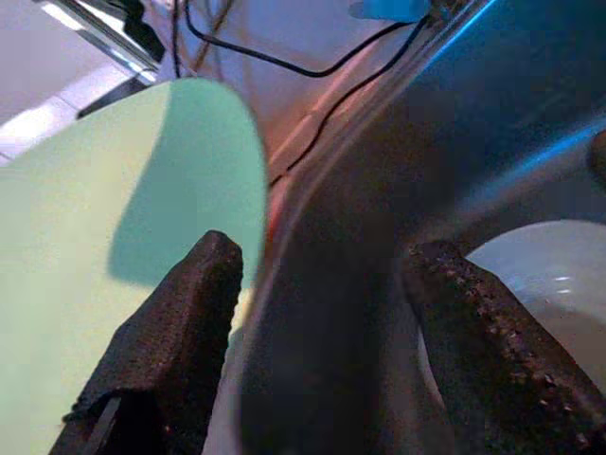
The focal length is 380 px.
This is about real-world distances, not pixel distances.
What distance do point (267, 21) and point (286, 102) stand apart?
0.100 metres

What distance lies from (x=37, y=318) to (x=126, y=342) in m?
0.152

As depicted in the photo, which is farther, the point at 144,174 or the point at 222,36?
the point at 222,36

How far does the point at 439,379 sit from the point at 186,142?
166 mm

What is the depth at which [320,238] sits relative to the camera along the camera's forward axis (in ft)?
1.346

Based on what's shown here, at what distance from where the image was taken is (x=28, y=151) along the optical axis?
23.4cm

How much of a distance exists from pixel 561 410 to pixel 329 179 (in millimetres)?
371

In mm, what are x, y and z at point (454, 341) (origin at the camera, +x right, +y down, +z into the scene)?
(31, 24, 75)

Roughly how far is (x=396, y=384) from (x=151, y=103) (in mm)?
311

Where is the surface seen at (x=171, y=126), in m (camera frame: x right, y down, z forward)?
(-0.072, -0.052, 0.207)

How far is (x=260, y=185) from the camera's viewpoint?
152mm

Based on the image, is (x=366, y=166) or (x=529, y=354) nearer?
(x=529, y=354)

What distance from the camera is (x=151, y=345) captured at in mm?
63

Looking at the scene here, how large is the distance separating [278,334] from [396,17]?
0.304 meters

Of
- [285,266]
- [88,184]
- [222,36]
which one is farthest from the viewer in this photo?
[222,36]

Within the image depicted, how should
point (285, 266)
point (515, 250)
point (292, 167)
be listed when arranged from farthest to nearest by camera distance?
1. point (292, 167)
2. point (285, 266)
3. point (515, 250)

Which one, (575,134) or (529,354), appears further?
(575,134)

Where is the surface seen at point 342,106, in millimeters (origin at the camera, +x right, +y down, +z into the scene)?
(50, -141, 465)

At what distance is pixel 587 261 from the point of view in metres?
0.266

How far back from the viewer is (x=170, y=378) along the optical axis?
60 mm

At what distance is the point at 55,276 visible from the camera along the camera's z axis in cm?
19.1

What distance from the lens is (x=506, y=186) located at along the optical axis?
0.373 m

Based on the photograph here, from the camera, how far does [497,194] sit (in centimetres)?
37.8
